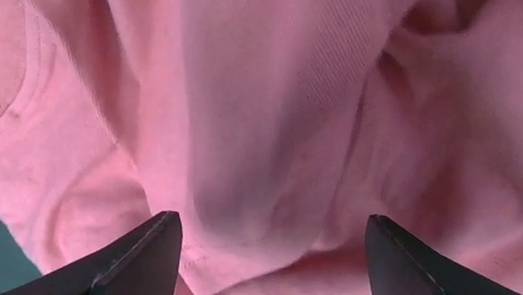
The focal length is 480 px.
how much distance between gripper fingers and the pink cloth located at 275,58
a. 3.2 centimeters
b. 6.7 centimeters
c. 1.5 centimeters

b

